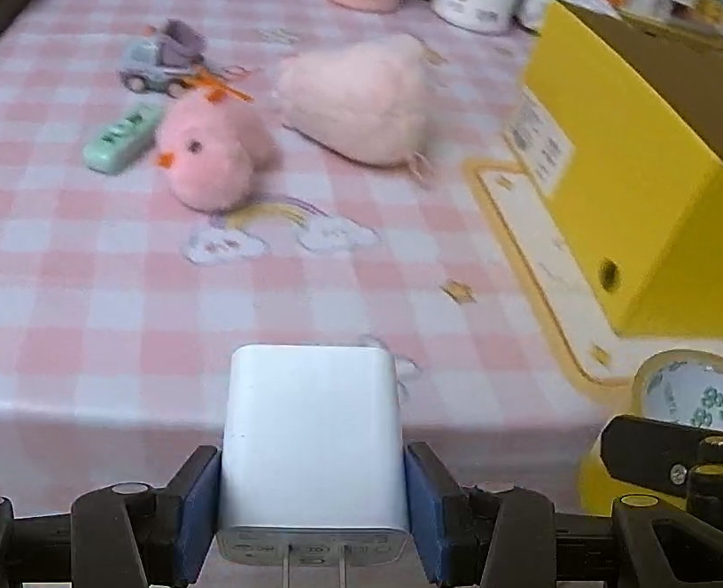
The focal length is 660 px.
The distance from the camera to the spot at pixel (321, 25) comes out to 59.4 cm.
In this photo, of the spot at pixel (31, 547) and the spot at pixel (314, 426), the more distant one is the spot at pixel (314, 426).
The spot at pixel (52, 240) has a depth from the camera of 31.0 cm.
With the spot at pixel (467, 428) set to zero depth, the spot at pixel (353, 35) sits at 30.5 cm.
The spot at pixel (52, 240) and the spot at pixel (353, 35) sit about 38.4 cm from each other.
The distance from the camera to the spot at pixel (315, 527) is 12.7 cm.
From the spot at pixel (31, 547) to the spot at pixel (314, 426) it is 7.0 cm.
